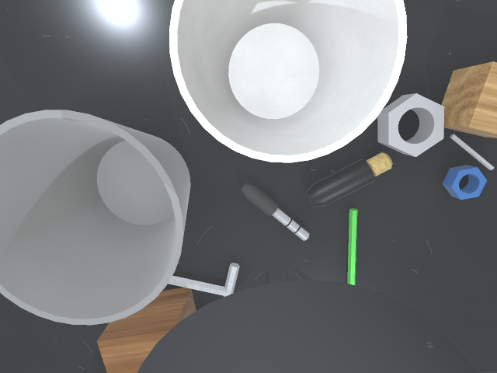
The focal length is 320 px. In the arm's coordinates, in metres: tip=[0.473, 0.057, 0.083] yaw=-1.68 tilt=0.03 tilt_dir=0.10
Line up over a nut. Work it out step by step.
Nut: pixel (425, 131)
Going straight down, the gripper lands at: (267, 212)
Offset right in the picture ≈ 0.096 m
Offset up in the picture ≈ 0.054 m
Picture right, in the arm's axes = (cos(yaw), sin(yaw)) = (cos(-1.68), sin(-1.68)) = (-0.109, -0.994)
Picture up, in the arm's axes = (-sin(yaw), cos(yaw)) = (0.994, -0.109)
Move = offset right × picture right + offset up × picture up = 0.096 × (-0.109, -0.994) + 0.054 × (0.994, -0.109) = (0.043, -0.101) m
Target = tip + move = (0.473, 0.057) + (0.043, -0.101) = (0.516, -0.044) m
Distance to move = √(0.043² + (-0.101)²) = 0.110 m
Lined up before the move (within 0.02 m)? 0.110 ≥ 0.02, so no
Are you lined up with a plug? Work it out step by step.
Plug: pixel (272, 209)
Going straight down, the gripper lands at: (267, 212)
Offset right in the picture ≈ 0.002 m
Offset up in the picture ≈ 0.005 m
Picture right, in the arm's axes = (cos(yaw), sin(yaw)) = (cos(-1.68), sin(-1.68)) = (-0.109, -0.994)
Picture up, in the arm's axes = (-sin(yaw), cos(yaw)) = (0.994, -0.109)
Move = offset right × picture right + offset up × picture up = 0.002 × (-0.109, -0.994) + 0.005 × (0.994, -0.109) = (0.005, -0.003) m
Target = tip + move = (0.473, 0.057) + (0.005, -0.003) = (0.478, 0.054) m
Distance to move = √(0.005² + (-0.003)²) = 0.006 m
Lined up (within 0.02 m)? 0.006 < 0.02, so yes
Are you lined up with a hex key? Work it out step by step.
Hex key: pixel (210, 287)
Going straight down, the gripper lands at: (267, 212)
Offset right in the picture ≈ -0.041 m
Offset up in the picture ≈ -0.053 m
Picture right, in the arm's axes = (cos(yaw), sin(yaw)) = (cos(-1.68), sin(-1.68)) = (-0.109, -0.994)
Picture up, in the arm's axes = (-sin(yaw), cos(yaw)) = (0.994, -0.109)
Move = offset right × picture right + offset up × picture up = -0.041 × (-0.109, -0.994) + (-0.053) × (0.994, -0.109) = (-0.048, 0.047) m
Target = tip + move = (0.473, 0.057) + (-0.048, 0.047) = (0.425, 0.104) m
Distance to move = √((-0.048)² + 0.047²) = 0.067 m
Lined up (within 0.02 m)? 0.067 ≥ 0.02, so no
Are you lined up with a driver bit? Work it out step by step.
Driver bit: pixel (352, 245)
Going straight down, the gripper lands at: (267, 212)
Offset right in the picture ≈ 0.057 m
Offset up in the picture ≈ -0.023 m
Picture right, in the arm's axes = (cos(yaw), sin(yaw)) = (cos(-1.68), sin(-1.68)) = (-0.109, -0.994)
Picture up, in the arm's axes = (-sin(yaw), cos(yaw)) = (0.994, -0.109)
Move = offset right × picture right + offset up × picture up = 0.057 × (-0.109, -0.994) + (-0.023) × (0.994, -0.109) = (-0.029, -0.054) m
Target = tip + move = (0.473, 0.057) + (-0.029, -0.054) = (0.444, 0.003) m
Distance to move = √((-0.029)² + (-0.054)²) = 0.061 m
Lined up (within 0.02 m)? 0.061 ≥ 0.02, so no
